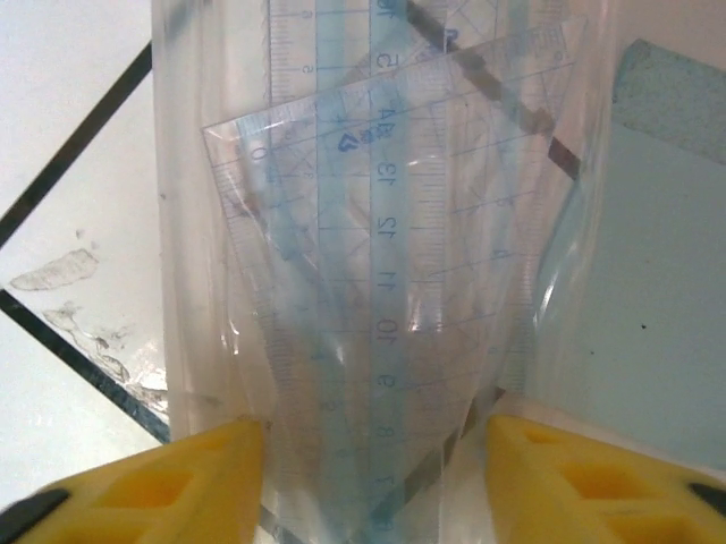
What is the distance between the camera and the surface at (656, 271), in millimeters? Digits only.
95
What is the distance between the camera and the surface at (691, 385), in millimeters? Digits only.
97
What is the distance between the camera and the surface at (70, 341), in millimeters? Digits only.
95
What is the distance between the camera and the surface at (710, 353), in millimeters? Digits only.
96
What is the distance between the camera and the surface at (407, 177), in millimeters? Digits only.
89
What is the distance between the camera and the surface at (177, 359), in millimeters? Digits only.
96
